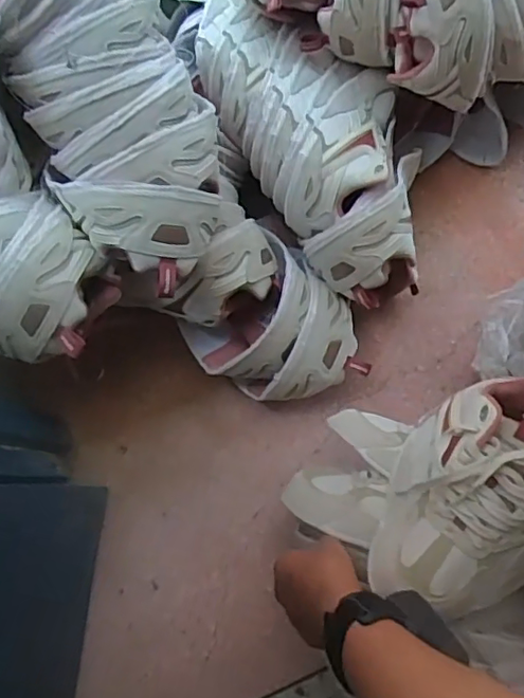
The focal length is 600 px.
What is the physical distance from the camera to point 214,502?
698 mm

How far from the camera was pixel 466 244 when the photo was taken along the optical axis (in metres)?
0.754

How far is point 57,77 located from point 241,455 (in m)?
0.450

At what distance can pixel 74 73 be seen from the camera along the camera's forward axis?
550 millimetres

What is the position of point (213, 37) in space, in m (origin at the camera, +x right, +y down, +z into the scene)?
(-0.060, -0.383, 0.702)

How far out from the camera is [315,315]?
0.649 m

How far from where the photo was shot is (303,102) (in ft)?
2.101

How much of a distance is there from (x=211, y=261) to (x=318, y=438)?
24.4 cm

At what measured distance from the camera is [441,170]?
77.6cm

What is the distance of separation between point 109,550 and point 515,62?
0.699m

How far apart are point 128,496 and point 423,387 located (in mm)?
365

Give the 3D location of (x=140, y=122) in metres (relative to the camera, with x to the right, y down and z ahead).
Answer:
(-0.113, -0.211, 0.537)

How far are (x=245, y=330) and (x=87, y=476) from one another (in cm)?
24.9

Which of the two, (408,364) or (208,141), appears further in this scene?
(408,364)

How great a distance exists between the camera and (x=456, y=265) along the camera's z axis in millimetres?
750

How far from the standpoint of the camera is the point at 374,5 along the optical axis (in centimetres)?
59.1

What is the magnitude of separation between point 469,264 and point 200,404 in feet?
1.244

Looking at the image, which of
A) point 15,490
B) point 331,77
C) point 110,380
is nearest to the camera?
point 15,490

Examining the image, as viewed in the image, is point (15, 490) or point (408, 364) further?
point (408, 364)

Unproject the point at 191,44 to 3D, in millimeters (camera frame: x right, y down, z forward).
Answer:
(-91, -390, 732)

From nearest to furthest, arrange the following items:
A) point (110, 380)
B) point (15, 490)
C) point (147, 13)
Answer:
point (15, 490) < point (147, 13) < point (110, 380)

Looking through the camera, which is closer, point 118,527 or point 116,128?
point 116,128

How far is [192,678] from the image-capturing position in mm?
663
